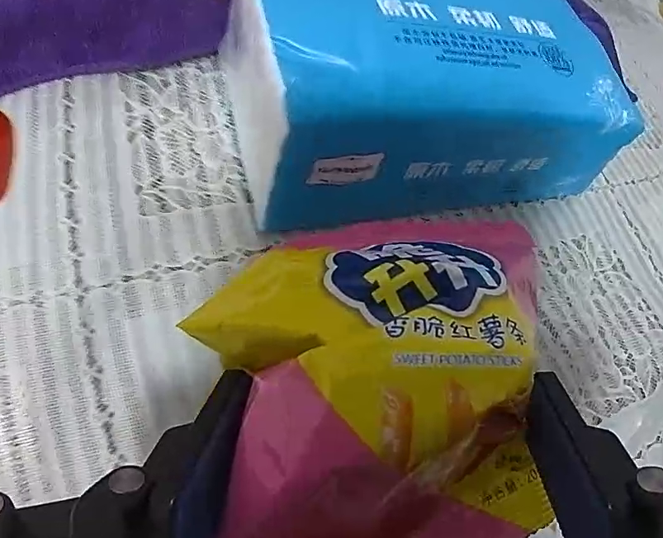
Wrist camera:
Input: If I'm looking through this camera, how far away is the point at column 438, row 106 in centimeters?
Output: 13.9 cm
Input: Quick one: depth of the point at column 248, row 398 in centimeters?
Output: 10.3 cm
Input: Depth ordering question: the point at column 639, row 7 in front of the point at column 520, row 153 relative to the camera? Answer yes or no.
Output: No
Input: From this vantage point, how far off is the point at column 276, row 467 in centimeters?
Output: 9.0 cm
Input: Give me the depth of the point at column 494, row 304. Give it in centimeters.
Output: 10.7 cm
Input: What is the depth value of the point at column 367, row 408 in centimeters?
Output: 9.2 cm
Input: Next, the distance between the point at column 367, row 408 and the point at column 438, row 106. Give it in centimeters.
Output: 9.0 cm
